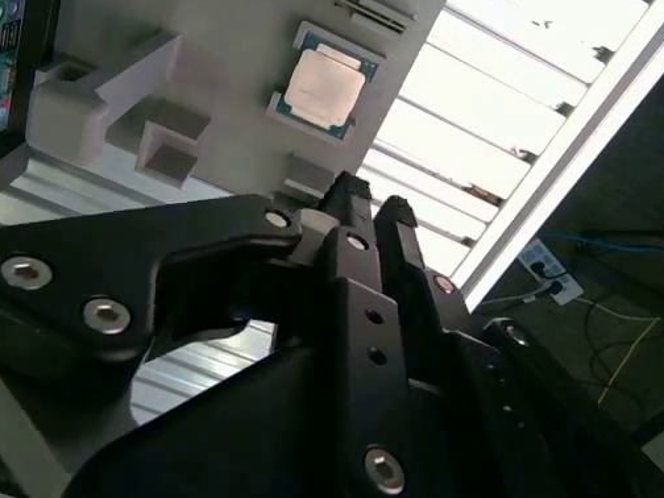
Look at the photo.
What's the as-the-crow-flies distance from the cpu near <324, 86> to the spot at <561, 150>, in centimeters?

17.4 cm.

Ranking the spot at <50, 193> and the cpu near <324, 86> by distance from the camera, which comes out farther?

The spot at <50, 193>.

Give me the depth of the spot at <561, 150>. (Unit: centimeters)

36.4 cm.

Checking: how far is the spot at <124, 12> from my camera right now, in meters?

0.322 m.

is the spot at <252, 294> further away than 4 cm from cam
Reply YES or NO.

YES.

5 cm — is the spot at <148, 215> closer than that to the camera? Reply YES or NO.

NO.

